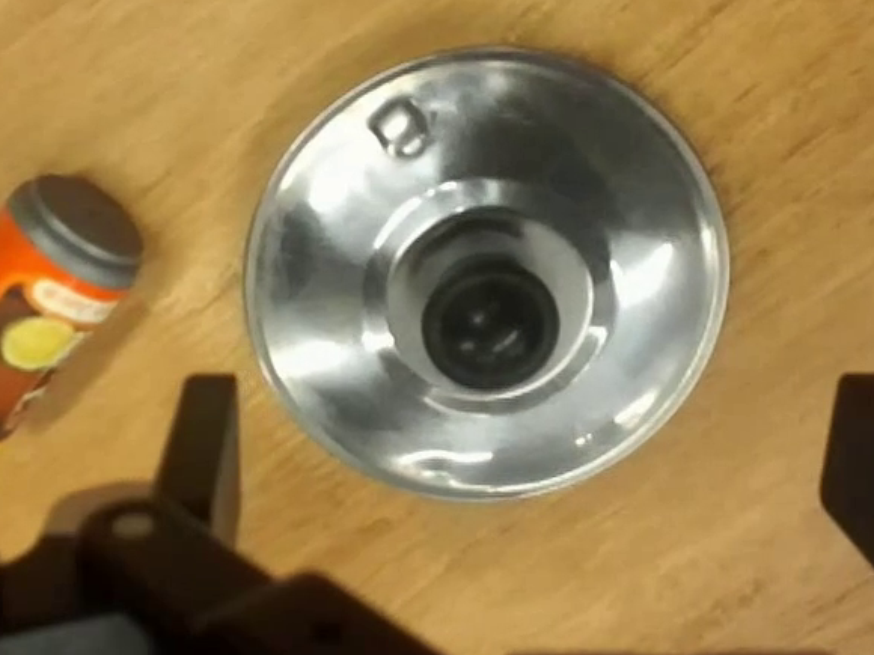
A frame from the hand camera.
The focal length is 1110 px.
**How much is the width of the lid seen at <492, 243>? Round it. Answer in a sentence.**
The physical width of the lid seen at <492, 243> comes out to 9 cm.

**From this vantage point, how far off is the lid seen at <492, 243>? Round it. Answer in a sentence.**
The lid seen at <492, 243> has a depth from the camera of 20 cm.

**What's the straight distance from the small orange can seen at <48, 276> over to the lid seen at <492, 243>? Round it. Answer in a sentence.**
distance from the small orange can seen at <48, 276> to the lid seen at <492, 243> is roughly 8 cm

